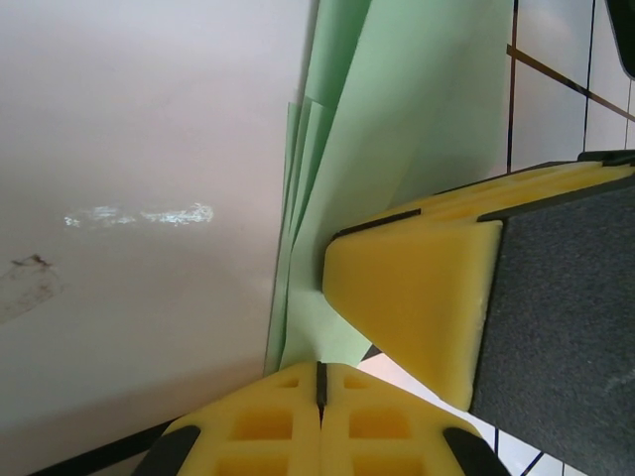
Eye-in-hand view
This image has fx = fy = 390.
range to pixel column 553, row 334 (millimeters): 63
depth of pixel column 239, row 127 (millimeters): 79
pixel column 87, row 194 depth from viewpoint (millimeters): 62
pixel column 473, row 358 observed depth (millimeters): 68
